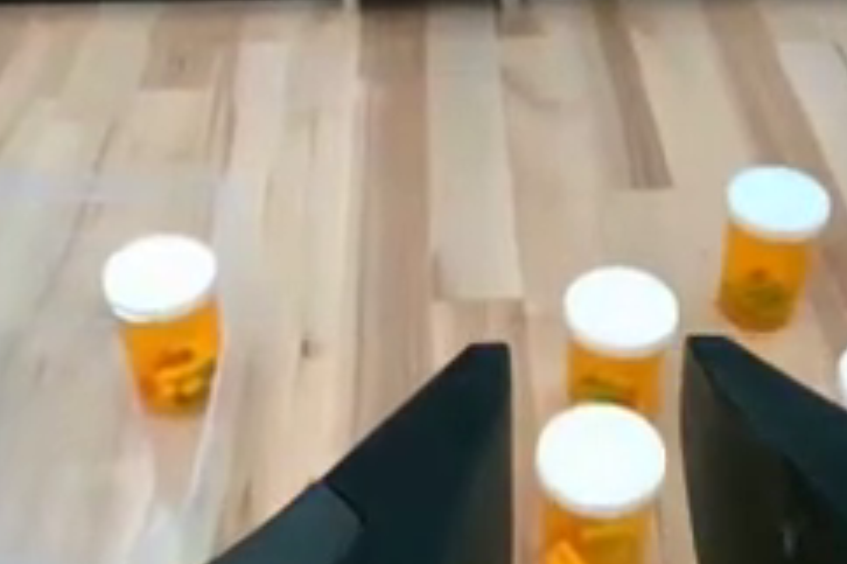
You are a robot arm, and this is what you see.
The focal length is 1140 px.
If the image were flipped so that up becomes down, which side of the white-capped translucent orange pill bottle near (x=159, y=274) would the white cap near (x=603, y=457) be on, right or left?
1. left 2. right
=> 2
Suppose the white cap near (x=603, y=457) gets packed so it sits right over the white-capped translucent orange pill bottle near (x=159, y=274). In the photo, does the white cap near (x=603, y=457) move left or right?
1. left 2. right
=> 1
